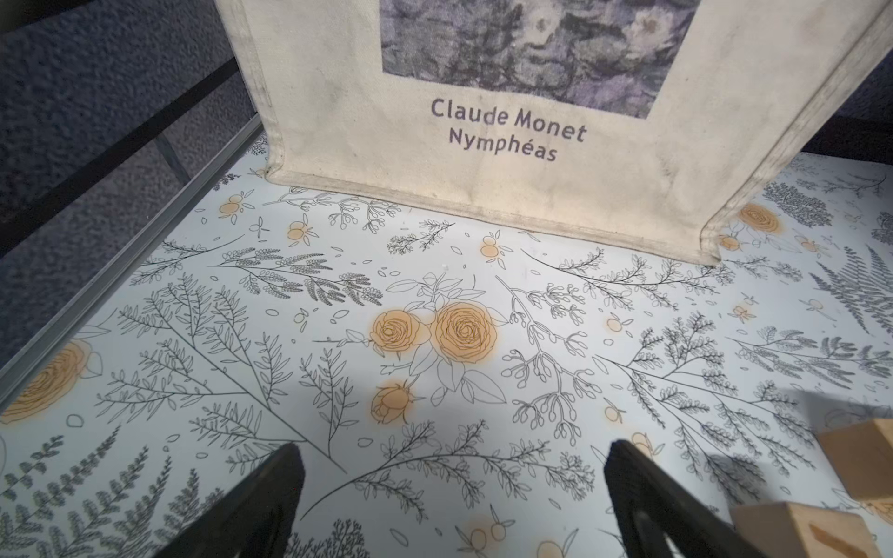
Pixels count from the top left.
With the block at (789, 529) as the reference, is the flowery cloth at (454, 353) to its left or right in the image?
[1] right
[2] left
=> 2
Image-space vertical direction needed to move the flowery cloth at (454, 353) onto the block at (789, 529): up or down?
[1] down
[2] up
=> 1
